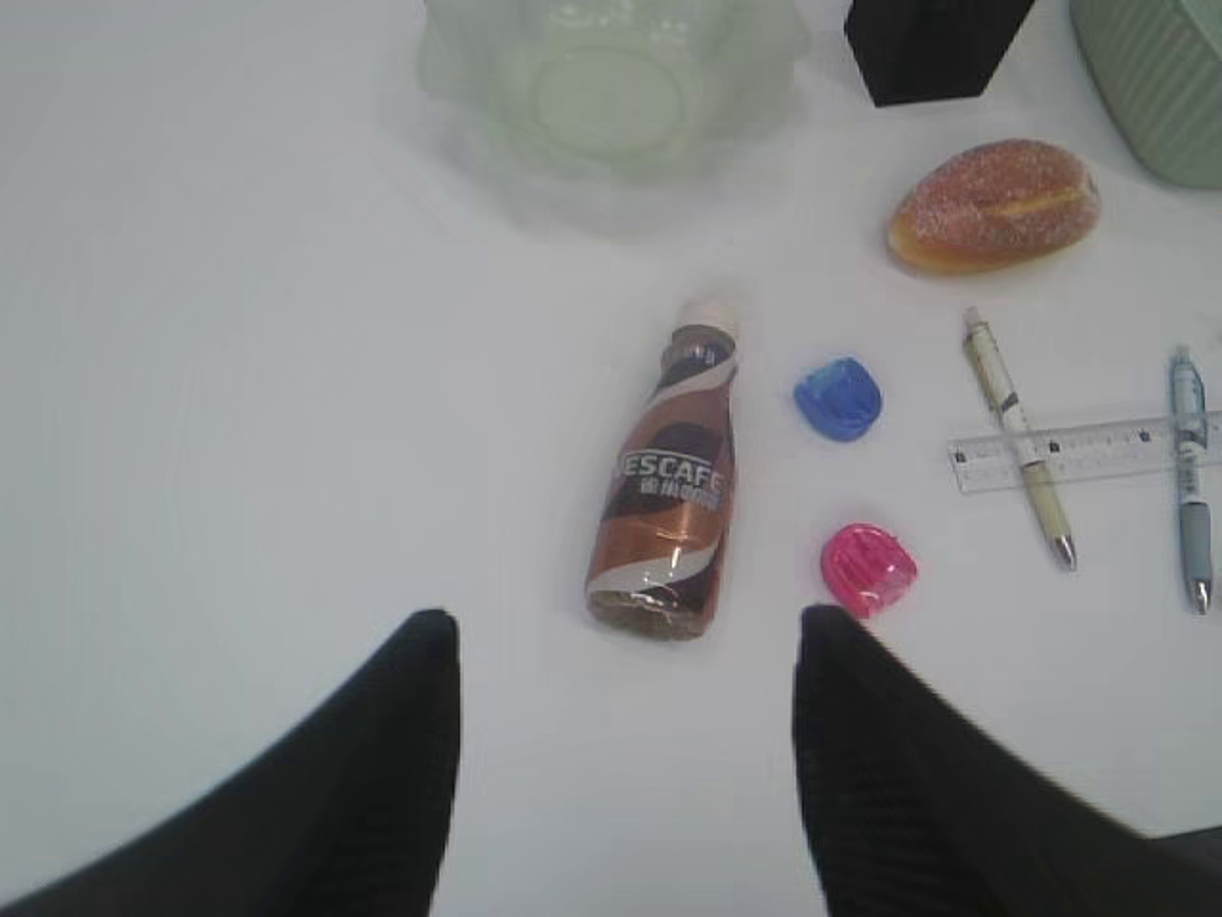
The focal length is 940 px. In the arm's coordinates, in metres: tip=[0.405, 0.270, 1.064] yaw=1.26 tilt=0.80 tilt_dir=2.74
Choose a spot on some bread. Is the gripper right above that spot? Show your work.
Bread: pixel (1012, 201)
Going straight down, the gripper lands at: (551, 803)
Error right in the picture ≈ 0.224 m
Error up in the picture ≈ 0.286 m
Picture right, in the arm's axes = (cos(yaw), sin(yaw)) = (cos(1.26), sin(1.26)) = (0.306, 0.952)
Picture up, in the arm's axes = (-sin(yaw), cos(yaw)) = (-0.952, 0.306)
Move = error right × picture right + error up × picture up = 0.224 × (0.306, 0.952) + 0.286 × (-0.952, 0.306) = (-0.204, 0.301) m
Goal = tip + move = (0.405, 0.270) + (-0.204, 0.301) = (0.201, 0.571) m
Length of the move = √((-0.204)² + 0.301²) = 0.364 m
Lined up (within 0.02 m)? 0.364 ≥ 0.02, so no
